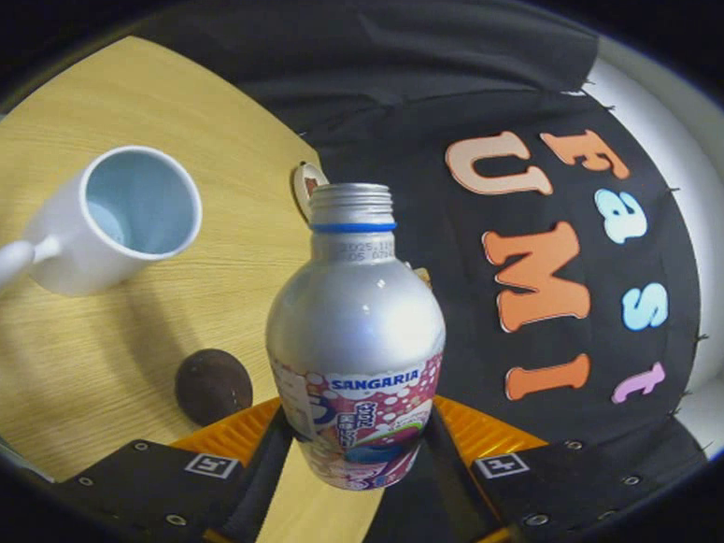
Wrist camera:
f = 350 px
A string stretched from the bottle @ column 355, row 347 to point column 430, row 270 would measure 83.1 cm.
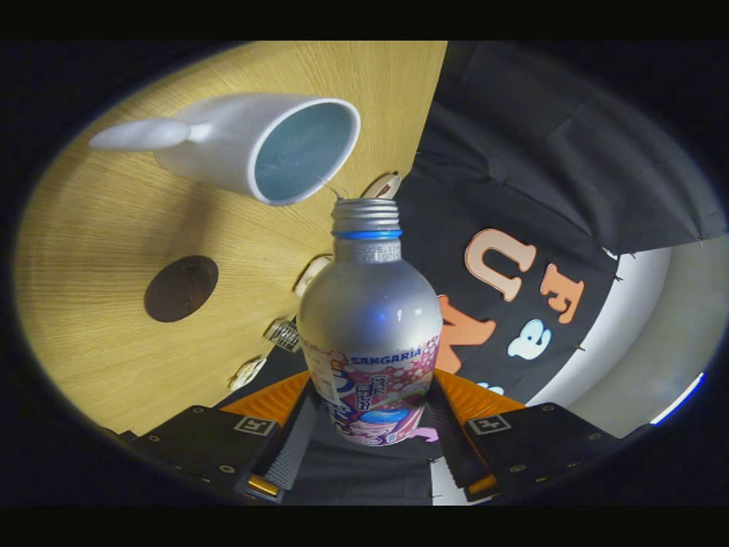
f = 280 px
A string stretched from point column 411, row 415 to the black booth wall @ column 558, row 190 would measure 130.4 cm.
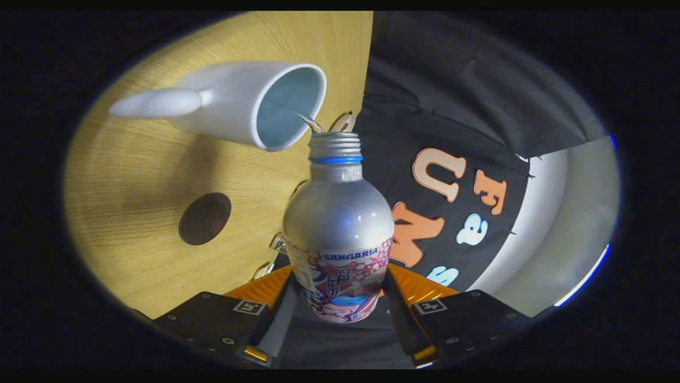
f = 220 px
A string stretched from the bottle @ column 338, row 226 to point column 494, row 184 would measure 133.8 cm.
